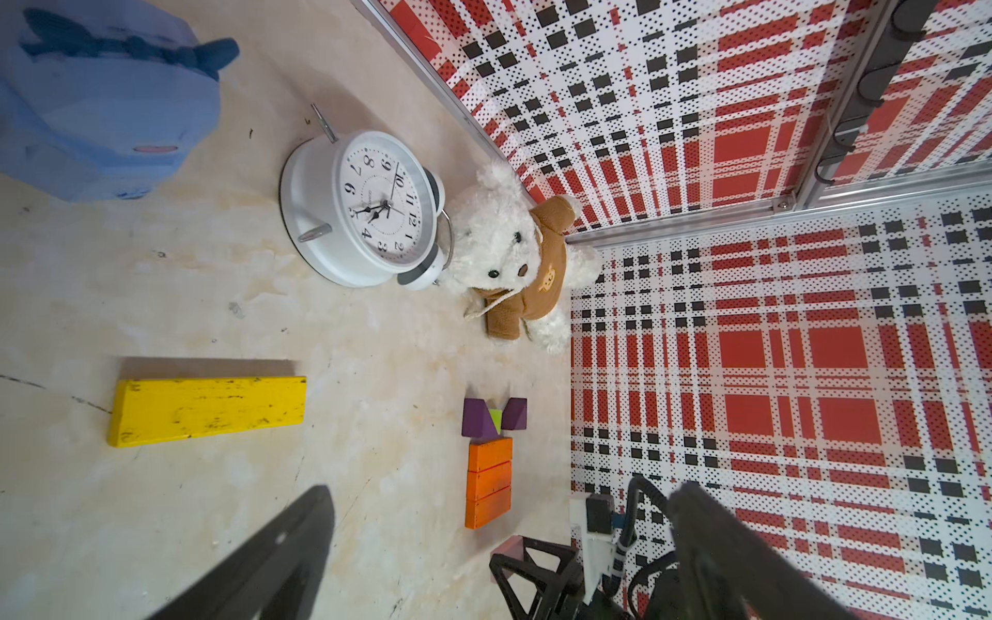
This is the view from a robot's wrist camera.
Prompt: What's the approach-axis offset to the blue plush located at (102, 102) from the fingertips?
Response: 6.7 centimetres forward.

Prompt: Estimate the left/right move needed to align the gripper with the blue plush located at (102, 102).
Response: Best guess: 13.0 centimetres to the left.

Prompt: In the tool frame, where vertically is the blue plush located at (102, 102) compared with the gripper's line of pointing?
Response: A correction of 9.3 centimetres up.

